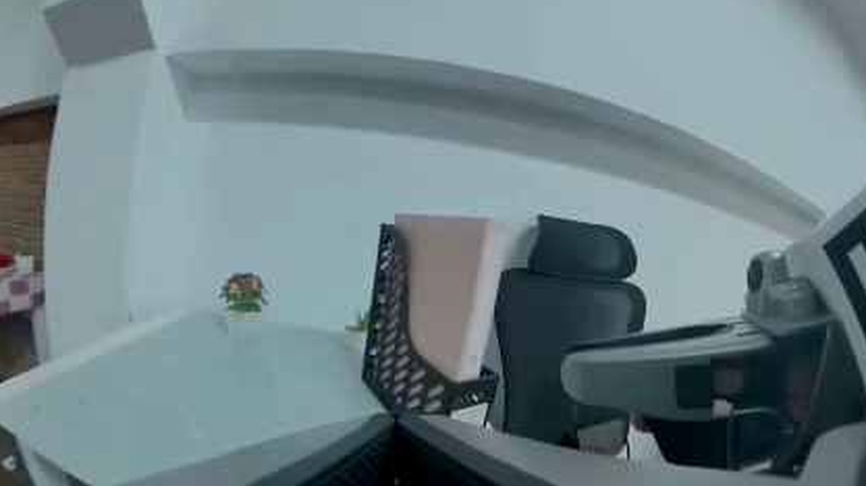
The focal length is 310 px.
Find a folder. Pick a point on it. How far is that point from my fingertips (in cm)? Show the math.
Where the fingertips would meet: pixel (414, 400), depth ≈ 11.0 cm
Folder: pixel (447, 289), depth ≈ 40.5 cm
Ahead = object depth − fingertip depth = 40.5 − 11.0 = 29.5 cm
Right of the fingertips ≈ 6.3 cm
Down from the fingertips ≈ -1.0 cm
Total distance = √(ahead² + right² + down²) = √(29.5² + 6.3² + (-1.0)²) = 30.2 cm
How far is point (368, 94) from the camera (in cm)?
83.6
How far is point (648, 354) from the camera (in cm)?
11.2
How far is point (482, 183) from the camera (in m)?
0.866
